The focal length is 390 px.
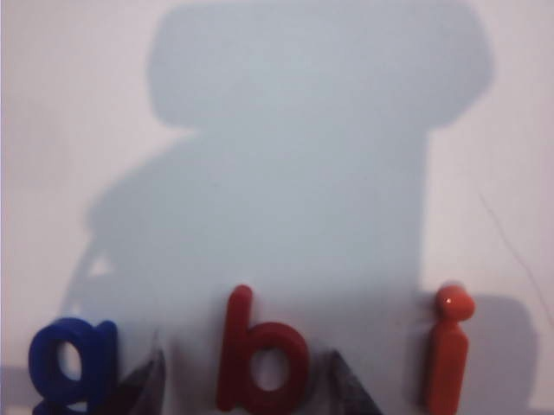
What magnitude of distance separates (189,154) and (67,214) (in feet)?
0.121

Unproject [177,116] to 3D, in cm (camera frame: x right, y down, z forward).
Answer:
(-2.6, -2.2, 9.8)

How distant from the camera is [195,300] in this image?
103mm

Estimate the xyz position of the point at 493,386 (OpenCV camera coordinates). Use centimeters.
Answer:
(5.2, 4.4, 9.7)

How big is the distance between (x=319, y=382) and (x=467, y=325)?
39 mm

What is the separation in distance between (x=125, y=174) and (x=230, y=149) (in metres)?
0.028

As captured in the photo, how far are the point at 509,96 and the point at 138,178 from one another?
0.091 metres

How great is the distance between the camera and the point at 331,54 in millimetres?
93

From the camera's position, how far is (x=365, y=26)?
0.092 meters

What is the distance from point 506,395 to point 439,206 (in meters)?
0.050

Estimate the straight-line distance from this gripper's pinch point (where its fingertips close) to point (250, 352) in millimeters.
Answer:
2

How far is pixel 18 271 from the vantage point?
0.107 metres

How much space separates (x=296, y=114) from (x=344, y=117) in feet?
0.038

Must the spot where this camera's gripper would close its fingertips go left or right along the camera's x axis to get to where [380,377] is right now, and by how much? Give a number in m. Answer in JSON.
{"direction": "right", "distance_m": 0.034}

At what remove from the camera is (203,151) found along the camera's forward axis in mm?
99

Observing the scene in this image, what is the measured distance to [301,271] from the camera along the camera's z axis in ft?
0.325

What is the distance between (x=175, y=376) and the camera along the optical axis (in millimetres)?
106

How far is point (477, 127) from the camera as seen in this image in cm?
9.1

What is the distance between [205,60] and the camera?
96 millimetres

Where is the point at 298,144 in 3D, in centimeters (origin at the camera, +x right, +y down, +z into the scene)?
(0.4, -1.5, 9.6)

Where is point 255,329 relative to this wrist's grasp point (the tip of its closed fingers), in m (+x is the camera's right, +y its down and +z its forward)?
(0.002, -0.006, 0.003)
